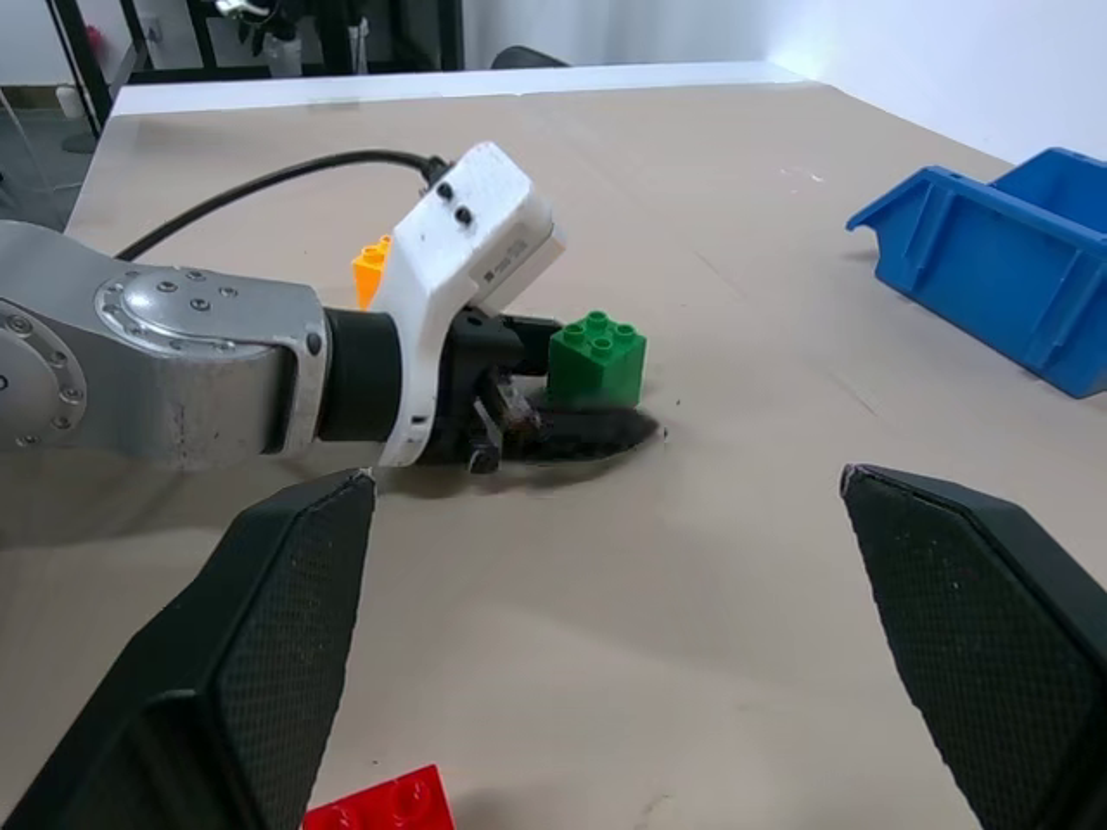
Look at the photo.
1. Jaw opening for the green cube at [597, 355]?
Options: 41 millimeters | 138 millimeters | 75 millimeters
41 millimeters
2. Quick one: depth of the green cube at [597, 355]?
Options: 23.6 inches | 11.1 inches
11.1 inches
